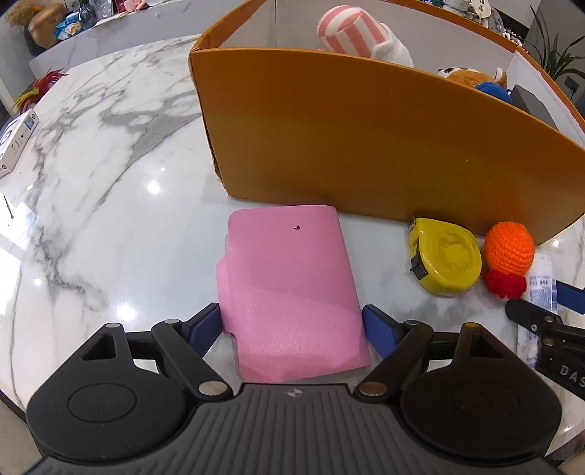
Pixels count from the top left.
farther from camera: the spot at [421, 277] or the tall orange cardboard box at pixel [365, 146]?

spot at [421, 277]

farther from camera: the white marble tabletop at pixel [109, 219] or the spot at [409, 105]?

white marble tabletop at pixel [109, 219]

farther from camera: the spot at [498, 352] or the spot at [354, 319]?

spot at [354, 319]

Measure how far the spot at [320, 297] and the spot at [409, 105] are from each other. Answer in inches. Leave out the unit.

4.0

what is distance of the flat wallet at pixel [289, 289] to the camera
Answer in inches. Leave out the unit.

5.3

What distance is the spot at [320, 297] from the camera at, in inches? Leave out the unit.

5.2

